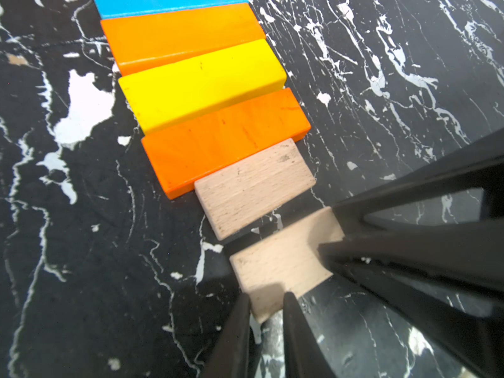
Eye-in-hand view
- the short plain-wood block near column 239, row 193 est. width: 2.8 cm
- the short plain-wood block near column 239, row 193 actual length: 5.5 cm
